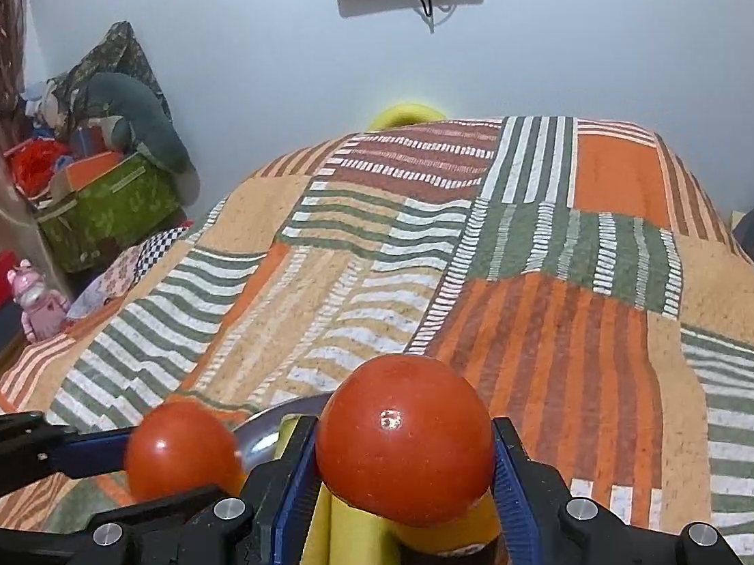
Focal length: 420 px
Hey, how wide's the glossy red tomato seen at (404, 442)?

43 mm

